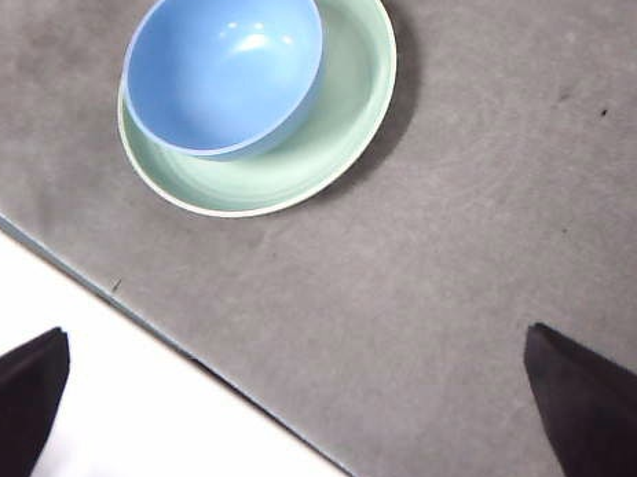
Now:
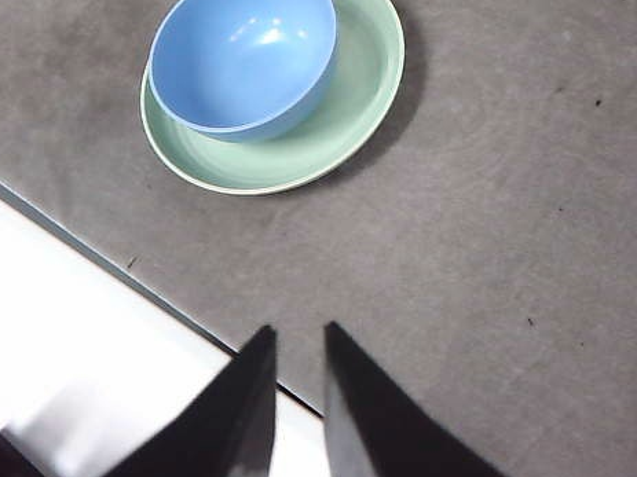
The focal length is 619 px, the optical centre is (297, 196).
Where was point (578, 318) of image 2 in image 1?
hidden
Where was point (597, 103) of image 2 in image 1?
[604, 113]
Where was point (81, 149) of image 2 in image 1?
[60, 162]
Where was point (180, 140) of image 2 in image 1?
[163, 159]
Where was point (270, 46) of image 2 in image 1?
[253, 52]
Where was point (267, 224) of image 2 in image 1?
[256, 245]
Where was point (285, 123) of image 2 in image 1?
[271, 141]
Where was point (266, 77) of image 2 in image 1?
[250, 84]
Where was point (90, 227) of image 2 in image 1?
[72, 247]
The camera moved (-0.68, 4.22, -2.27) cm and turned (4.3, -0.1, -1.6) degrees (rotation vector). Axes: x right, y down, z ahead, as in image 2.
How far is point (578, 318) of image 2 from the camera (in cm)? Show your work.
Same point in image 1: hidden, so can't triangulate
Depth by eye ≈ 34.6 cm
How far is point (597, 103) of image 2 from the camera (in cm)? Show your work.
Same point in image 1: (604, 113)
Lens distortion: small
With the camera's turn undone = (604, 113) rotated by (-4.3, 0.1, 1.6) degrees = (605, 168)
Parallax in y = 168 - 103 = 65 px
Pixels from centre = 168 - 196 = -28 px
Depth = (focal length · move down - pixels from centre · move ahead) / parallax = (619 · 4.22 - (-28) · (-2.27)) / 65 = (2612.18 - 63.56) / 65 = 2548.62 / 65 = 39.2 cm
